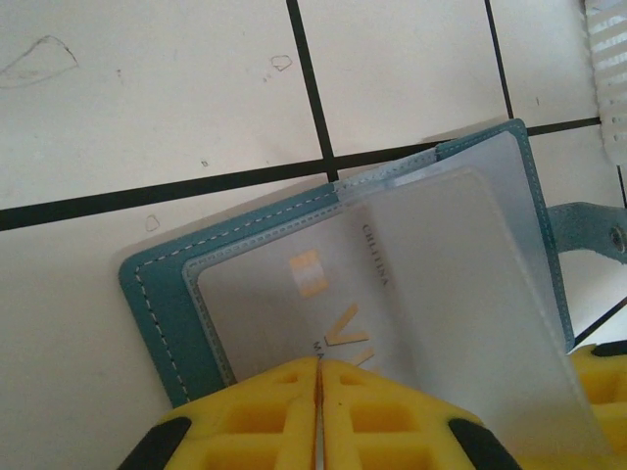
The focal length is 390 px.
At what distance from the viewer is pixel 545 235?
0.167 meters

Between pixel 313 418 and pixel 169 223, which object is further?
pixel 169 223

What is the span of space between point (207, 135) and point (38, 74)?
3.5 cm

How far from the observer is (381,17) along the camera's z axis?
5.04 inches

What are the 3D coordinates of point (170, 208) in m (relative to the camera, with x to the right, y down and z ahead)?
(-0.032, -0.007, 0.088)

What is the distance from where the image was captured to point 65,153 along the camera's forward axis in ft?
0.256

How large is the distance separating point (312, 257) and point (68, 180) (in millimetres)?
58

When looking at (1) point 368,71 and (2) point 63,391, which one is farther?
(1) point 368,71

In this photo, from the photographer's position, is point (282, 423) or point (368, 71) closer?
point (282, 423)

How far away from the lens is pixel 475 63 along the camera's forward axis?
0.154 m

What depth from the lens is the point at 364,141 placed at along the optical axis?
4.73 inches

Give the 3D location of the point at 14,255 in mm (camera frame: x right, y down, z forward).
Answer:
(-56, 3, 73)

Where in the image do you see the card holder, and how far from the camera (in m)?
(162,293), 0.085 m

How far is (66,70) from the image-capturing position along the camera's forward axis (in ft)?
0.260

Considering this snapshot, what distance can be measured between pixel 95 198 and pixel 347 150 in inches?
2.71

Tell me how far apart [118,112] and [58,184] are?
2.0 cm

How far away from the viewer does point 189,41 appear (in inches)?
3.67

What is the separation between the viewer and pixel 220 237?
0.303 feet
